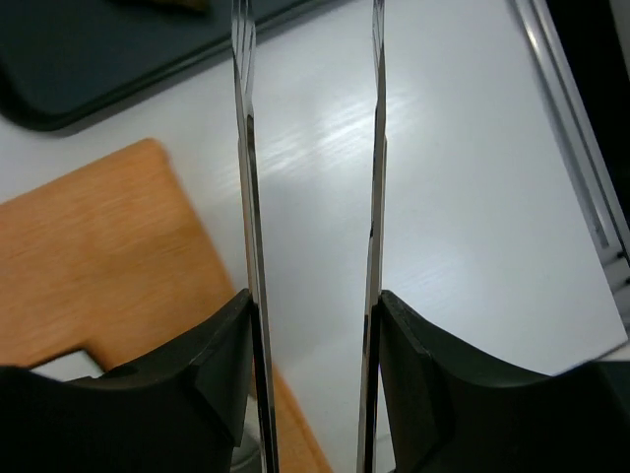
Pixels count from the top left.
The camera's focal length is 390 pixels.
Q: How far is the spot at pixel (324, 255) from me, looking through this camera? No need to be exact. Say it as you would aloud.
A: thirty-two centimetres
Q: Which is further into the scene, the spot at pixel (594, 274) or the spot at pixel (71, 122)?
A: the spot at pixel (594, 274)
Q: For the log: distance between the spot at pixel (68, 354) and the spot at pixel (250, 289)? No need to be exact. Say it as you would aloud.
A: fourteen centimetres
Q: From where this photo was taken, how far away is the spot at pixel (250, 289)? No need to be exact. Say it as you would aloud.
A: thirty-two centimetres
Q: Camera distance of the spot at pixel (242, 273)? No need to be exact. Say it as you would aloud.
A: thirty-two centimetres
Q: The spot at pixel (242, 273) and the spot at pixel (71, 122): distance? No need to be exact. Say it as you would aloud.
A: seventeen centimetres
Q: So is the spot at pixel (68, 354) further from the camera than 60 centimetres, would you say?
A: no
